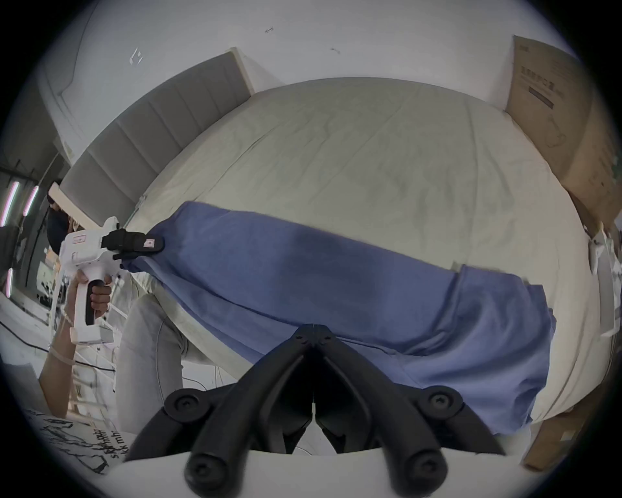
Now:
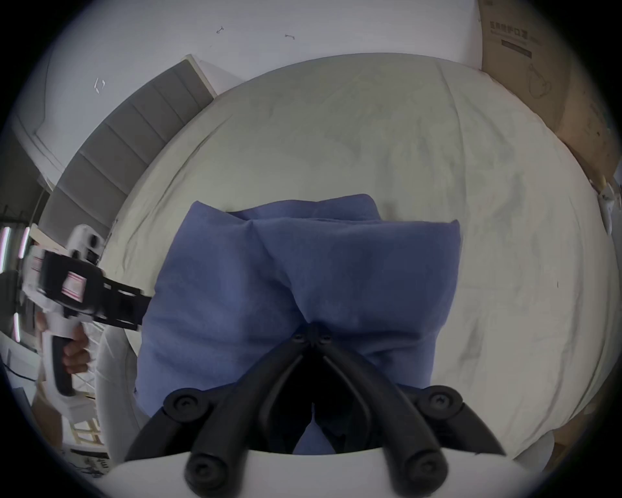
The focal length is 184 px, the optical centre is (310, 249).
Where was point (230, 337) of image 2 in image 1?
[316, 310]
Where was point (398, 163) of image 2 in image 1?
[431, 204]
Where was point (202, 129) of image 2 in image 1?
[249, 127]
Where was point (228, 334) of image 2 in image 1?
[314, 308]
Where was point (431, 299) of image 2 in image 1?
[445, 291]
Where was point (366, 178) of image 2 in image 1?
[411, 212]
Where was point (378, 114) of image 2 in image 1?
[418, 159]
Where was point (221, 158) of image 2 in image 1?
[286, 166]
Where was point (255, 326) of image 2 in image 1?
[339, 301]
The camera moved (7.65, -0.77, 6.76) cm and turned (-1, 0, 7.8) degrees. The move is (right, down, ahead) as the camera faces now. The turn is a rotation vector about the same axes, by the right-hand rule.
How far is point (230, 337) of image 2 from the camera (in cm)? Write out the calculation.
In image 1: (316, 310)
Lens distortion: too large to triangulate
Estimated depth ~ 12.4 cm
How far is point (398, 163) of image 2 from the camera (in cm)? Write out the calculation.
In image 1: (431, 204)
Lens distortion: too large to triangulate
Estimated depth ~ 15.1 cm
